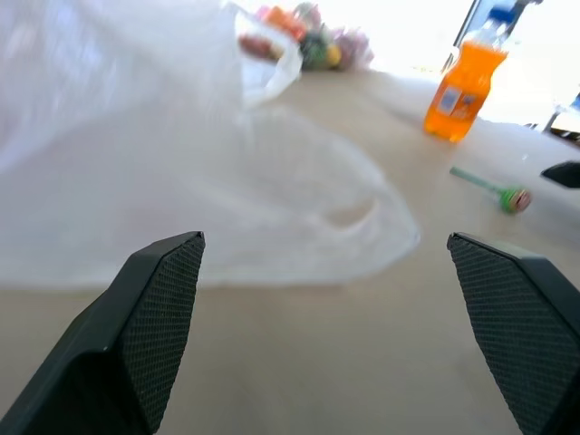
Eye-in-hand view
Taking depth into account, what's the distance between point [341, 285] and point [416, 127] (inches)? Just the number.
15.3

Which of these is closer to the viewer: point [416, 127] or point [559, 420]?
point [559, 420]

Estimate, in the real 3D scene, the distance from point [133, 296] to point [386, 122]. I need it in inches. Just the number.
19.0

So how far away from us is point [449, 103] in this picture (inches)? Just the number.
18.5

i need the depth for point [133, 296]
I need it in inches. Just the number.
2.5

